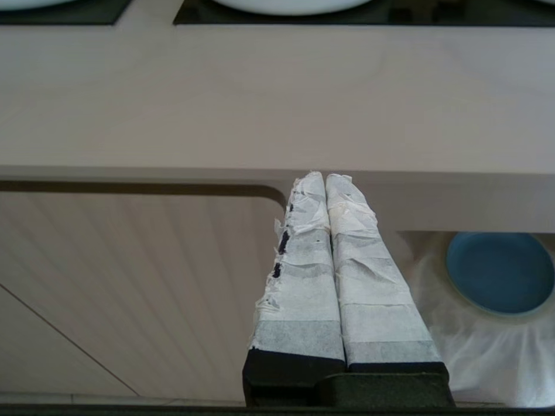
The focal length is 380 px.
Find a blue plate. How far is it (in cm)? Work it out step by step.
Position in the image: (499, 262)
Opposite edges: (448, 272), (554, 275)
Apparent span = sqrt((554 - 448)**2 + (275 - 272)**2) = 106 px
Real span ~ 18.1 cm
Distance = focal length * real span / apparent span = 380 * 18.1 / 106 = 64.9 cm
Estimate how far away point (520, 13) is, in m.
0.50
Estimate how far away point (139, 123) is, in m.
0.36
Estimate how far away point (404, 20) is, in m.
0.49
